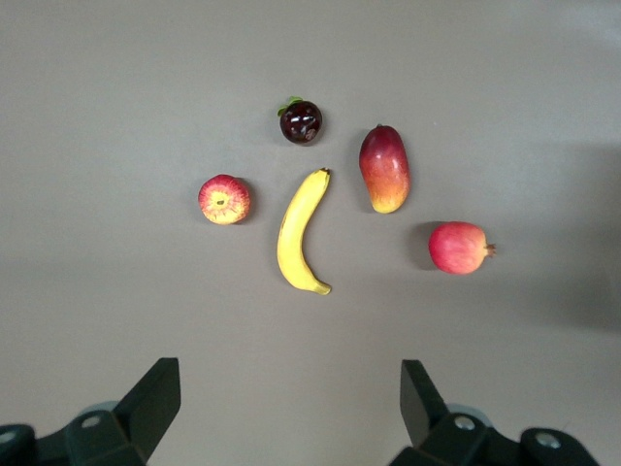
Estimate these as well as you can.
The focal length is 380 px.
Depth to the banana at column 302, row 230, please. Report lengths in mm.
~563 mm

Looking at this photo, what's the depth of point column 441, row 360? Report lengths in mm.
~597 mm

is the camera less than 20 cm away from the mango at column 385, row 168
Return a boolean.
False

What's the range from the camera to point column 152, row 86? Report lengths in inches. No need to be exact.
~23 in

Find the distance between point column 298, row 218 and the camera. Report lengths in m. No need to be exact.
~0.56 m

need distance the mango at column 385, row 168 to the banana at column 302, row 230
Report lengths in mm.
~151 mm

